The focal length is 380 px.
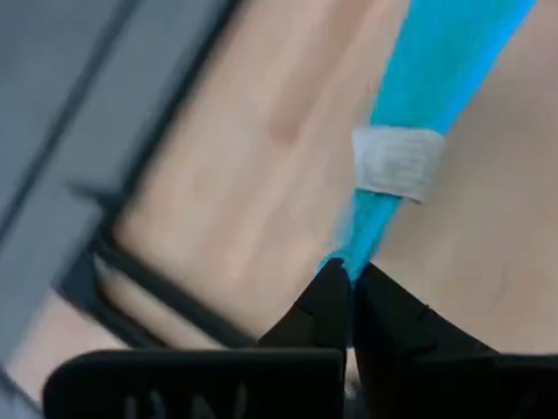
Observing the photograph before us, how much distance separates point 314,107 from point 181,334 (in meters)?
0.272

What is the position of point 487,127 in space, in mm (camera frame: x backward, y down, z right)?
(-328, -76, 192)

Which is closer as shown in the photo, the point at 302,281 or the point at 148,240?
the point at 302,281

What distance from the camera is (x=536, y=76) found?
12.57 inches

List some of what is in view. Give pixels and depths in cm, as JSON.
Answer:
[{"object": "small white tag", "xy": [396, 162], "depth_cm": 9.8}]

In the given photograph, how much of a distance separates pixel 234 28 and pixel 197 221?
0.225 metres

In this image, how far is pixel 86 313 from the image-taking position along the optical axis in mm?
436

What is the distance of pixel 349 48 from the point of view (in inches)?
15.25

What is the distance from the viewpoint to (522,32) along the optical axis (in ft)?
1.077

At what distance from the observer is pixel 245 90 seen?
16.64 inches

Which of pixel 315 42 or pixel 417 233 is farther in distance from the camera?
pixel 315 42

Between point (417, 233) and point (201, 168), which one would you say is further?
point (201, 168)

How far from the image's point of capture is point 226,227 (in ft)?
1.329

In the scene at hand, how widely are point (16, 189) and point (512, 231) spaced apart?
6.446 ft

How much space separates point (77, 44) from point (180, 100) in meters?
1.633

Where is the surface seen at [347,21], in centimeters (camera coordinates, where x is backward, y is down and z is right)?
(-39.3, -19.9, 7.2)

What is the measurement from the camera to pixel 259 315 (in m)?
0.376

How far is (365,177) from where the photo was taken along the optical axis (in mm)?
102
